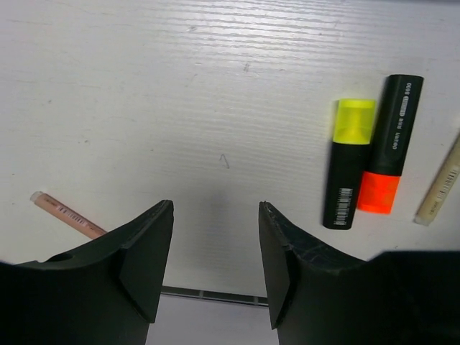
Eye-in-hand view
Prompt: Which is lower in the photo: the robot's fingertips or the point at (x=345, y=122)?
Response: The robot's fingertips are lower in the photo.

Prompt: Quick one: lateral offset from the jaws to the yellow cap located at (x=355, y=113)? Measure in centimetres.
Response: Looks like 9.9 cm right.

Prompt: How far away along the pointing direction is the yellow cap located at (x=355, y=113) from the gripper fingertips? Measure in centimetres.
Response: Around 8.2 cm forward.

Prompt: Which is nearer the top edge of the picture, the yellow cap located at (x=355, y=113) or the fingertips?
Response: The yellow cap located at (x=355, y=113) is closer to the top edge than the fingertips.

